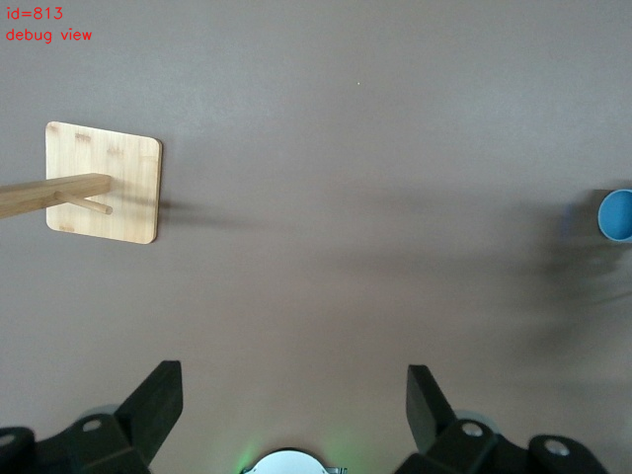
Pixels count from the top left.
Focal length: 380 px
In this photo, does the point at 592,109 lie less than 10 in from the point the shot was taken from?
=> no
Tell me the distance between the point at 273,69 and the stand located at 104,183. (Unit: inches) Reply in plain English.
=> I'd say 11.4 in.
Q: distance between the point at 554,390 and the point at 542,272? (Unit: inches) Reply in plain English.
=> Roughly 9.0 in.
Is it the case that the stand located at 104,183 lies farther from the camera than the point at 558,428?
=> no
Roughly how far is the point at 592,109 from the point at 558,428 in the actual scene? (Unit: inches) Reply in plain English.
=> Around 21.8 in.
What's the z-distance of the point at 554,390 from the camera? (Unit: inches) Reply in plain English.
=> That's 26.6 in.
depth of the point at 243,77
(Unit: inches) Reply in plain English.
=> Around 21.2 in.
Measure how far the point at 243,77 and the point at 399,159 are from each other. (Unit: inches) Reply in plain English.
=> Around 10.0 in, point to point.
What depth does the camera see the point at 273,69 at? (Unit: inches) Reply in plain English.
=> 21.2 in, roughly.
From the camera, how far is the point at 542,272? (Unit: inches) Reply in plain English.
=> I'd say 24.5 in.
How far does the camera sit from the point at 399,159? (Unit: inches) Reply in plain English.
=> 22.5 in.
